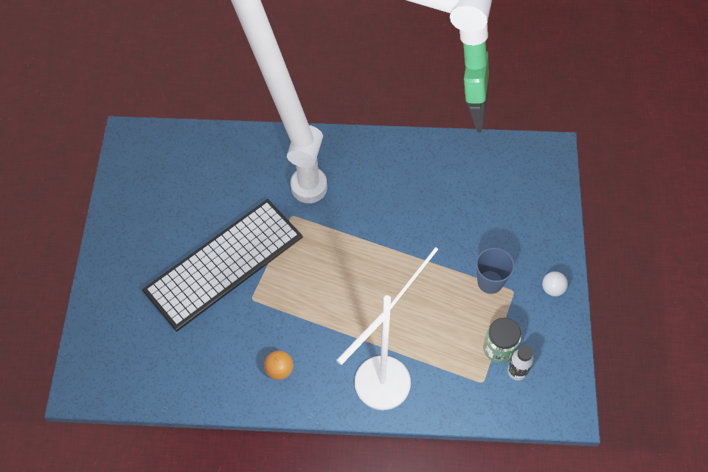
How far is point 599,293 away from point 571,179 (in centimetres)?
65.7

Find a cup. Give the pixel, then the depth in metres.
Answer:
[493,269], 2.085 metres

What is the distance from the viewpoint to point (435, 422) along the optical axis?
1.932 meters

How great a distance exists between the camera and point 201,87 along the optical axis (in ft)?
10.252

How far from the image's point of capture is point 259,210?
7.077 ft

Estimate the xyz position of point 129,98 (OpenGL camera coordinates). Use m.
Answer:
(-0.753, 0.461, -3.106)

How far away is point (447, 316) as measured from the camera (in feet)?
6.708

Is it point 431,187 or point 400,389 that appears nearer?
point 400,389

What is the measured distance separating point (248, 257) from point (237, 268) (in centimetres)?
3.4

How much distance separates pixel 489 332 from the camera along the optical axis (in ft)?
6.316

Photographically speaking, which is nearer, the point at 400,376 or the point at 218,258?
the point at 400,376

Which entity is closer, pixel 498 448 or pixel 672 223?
pixel 498 448

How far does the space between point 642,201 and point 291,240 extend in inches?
51.50

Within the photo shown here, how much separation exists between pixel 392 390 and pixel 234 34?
1717 millimetres

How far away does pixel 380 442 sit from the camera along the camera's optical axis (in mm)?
2546

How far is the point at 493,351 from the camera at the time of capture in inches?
76.50

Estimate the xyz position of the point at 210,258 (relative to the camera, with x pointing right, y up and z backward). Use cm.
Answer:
(-32.5, -5.1, -210.0)

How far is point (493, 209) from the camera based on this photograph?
2173 millimetres

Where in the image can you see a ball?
(554, 283)
